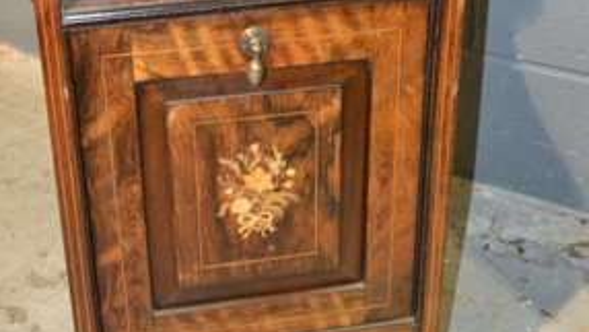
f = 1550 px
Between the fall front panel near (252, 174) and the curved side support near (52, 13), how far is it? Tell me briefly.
0.9 feet
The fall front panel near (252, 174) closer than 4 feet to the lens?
no
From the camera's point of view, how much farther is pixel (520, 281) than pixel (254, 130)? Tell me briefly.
About 1.3 feet.
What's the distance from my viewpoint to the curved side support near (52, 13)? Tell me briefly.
Approximately 4.6 feet.
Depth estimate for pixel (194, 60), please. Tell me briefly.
Roughly 4.7 feet from the viewpoint.
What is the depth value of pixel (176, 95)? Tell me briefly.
4.8 feet or so.
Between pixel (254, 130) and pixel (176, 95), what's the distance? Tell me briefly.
Straight line: 0.3 feet.
